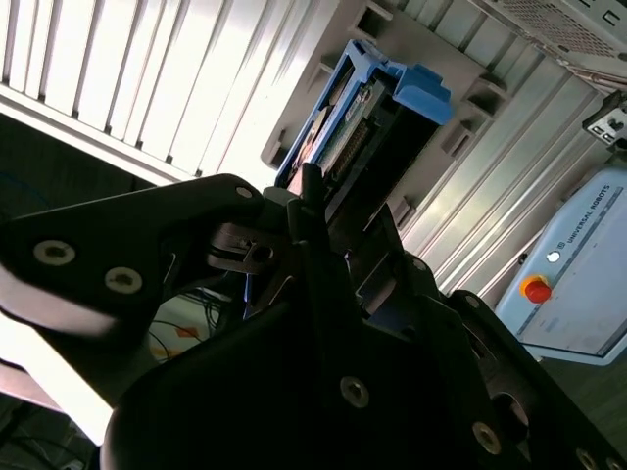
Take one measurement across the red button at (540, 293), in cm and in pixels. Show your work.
True span ≈ 3.1 cm
Opposite edges: (529, 282), (546, 300)
Span in the image = √((546 − 529)² + (300 − 282)²) = 25 px
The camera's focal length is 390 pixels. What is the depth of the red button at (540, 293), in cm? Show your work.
Distance from the camera = focal length × true span / span in the image = 390 × 3.1 / 25 = 48.4 cm
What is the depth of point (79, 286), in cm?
6.6
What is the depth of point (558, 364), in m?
1.926
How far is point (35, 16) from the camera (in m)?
0.410
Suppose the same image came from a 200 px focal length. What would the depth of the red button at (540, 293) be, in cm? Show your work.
Distance from the camera = focal length × true span / span in the image = 200 × 3.1 / 25 = 24.8 cm
